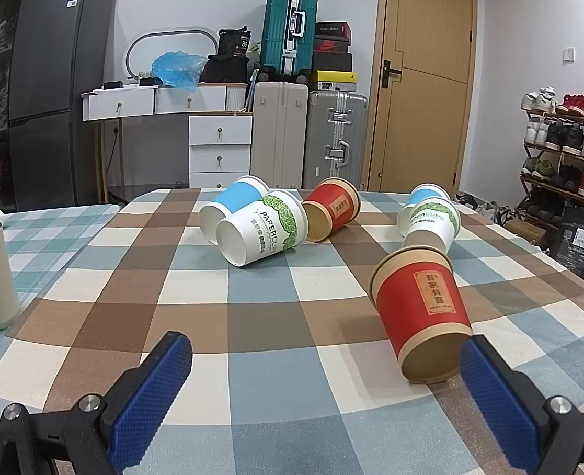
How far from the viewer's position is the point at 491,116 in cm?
210.4

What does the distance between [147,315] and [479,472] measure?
269 millimetres

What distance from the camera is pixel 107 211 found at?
0.744 m

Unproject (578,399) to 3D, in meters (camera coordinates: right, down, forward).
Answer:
(0.217, 0.127, 0.148)

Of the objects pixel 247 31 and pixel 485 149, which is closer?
pixel 247 31

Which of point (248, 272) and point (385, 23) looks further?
point (385, 23)

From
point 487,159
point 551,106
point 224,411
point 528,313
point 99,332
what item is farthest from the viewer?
point 487,159

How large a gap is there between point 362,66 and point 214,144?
4.075 ft

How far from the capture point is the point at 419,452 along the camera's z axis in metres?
0.141

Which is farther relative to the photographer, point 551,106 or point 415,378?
point 551,106

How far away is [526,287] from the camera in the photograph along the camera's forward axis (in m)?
0.314

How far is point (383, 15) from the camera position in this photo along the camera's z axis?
1.916 metres

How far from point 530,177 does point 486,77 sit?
1.175 metres

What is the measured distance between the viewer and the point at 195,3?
1.667 metres

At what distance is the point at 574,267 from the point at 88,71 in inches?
112.33

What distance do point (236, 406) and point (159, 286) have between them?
0.531 ft

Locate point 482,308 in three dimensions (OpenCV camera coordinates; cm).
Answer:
(19.0, 7.2, 27.7)

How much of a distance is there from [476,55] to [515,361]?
288.9 cm

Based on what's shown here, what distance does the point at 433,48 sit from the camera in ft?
6.770

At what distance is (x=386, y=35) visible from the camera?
1.981 meters

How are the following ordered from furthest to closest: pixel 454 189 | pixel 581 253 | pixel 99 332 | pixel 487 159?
pixel 454 189 > pixel 487 159 > pixel 581 253 > pixel 99 332

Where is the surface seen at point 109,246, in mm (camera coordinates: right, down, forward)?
(-238, 10, 370)

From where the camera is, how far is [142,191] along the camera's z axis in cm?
199.9
